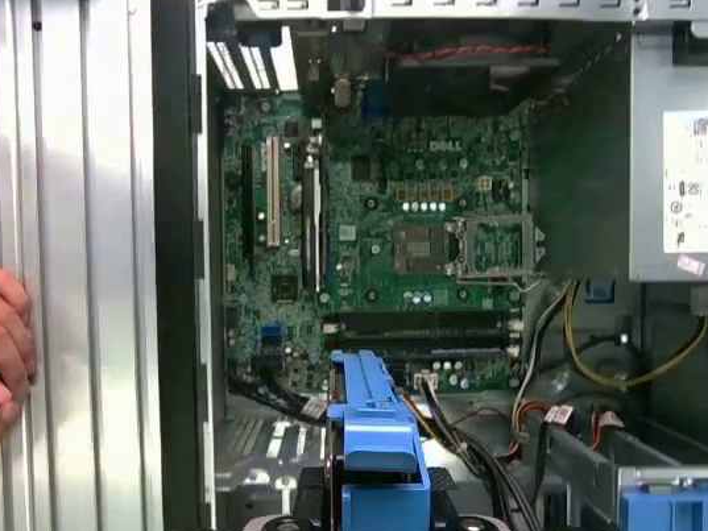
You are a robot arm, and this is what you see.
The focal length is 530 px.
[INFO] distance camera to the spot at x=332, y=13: 274mm.
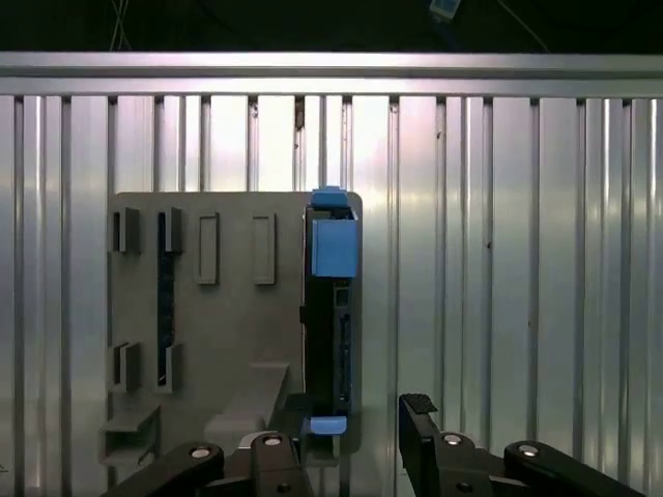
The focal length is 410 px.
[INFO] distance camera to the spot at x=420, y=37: 1172mm.
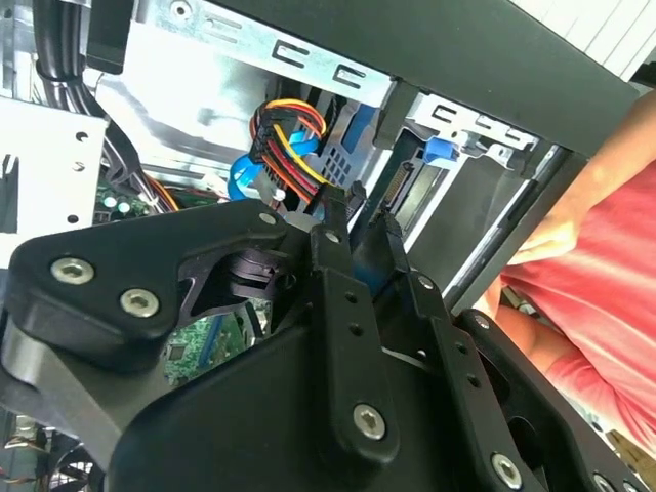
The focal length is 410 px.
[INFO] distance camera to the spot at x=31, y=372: 66mm.
